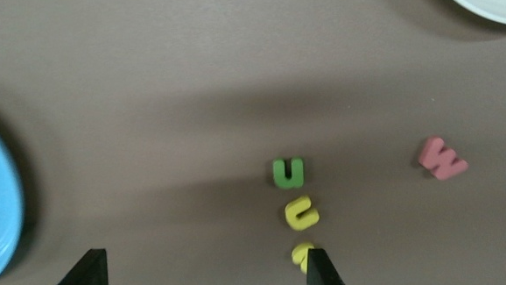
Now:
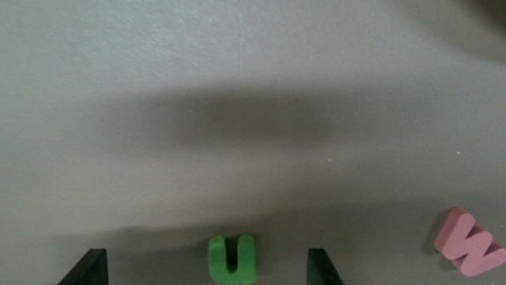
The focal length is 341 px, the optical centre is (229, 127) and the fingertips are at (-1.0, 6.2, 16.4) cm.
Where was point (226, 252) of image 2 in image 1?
[284, 166]
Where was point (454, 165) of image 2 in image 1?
[430, 108]
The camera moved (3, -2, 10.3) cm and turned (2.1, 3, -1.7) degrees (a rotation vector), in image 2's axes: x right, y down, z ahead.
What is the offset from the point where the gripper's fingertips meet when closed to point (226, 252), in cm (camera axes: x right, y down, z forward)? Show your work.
In image 1: (284, 166)
Lens distortion: small
Without the rotation = (284, 166) rotated by (-2.1, -3, 1.7) degrees = (265, 180)
Parallax in y = 180 - 252 = -72 px
Pixels from centre = 180 - 127 = 53 px
Depth = (focal length × move down - pixels from centre × move ahead) / parallax = (341 × (-2) - 53 × 10.3) / (-72) = (-682 - 545.9) / (-72) = -1227.9 / (-72) = 17.1 cm
Right of the camera = (x - centre x) × depth / focal length = (226 - 229) × 17.1 / 341 = -0.2 cm
Down from the camera = (y - centre y) × depth / focal length = (252 - 127) × 17.1 / 341 = 6.3 cm
Offset = (right, down, depth) - fingertips = (-0.2, 6.3, 17.1) - (-1.0, 6.2, 16.4) = (0.8, 0.1, 0.7) cm
If I closed now, would that point be between the fingertips? maybe
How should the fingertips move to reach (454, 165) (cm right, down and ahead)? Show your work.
In image 1: (430, 108)
Lens distortion: small
Without the rotation = (430, 108) rotated by (-2.1, -3, 1.7) degrees = (407, 126)
Parallax in x = 407 - 454 = -47 px
Pixels from centre = 407 - 229 = 178 px
Depth = (focal length × move right - pixels from centre × move ahead) / parallax = (341 × 3 - 178 × 10.3) / (-47) = (1023 - 1833.4) / (-47) = -810.4 / (-47) = 17.2 cm
Right of the camera ≈ 11.5 cm
Down from the camera ≈ 1.9 cm
Offset = (right, down, depth) - fingertips = (11.5, 1.9, 17.2) - (-1.0, 6.2, 16.4) = (12.5, -4.3, 0.8) cm
If I closed now, would that point be between the fingertips? no
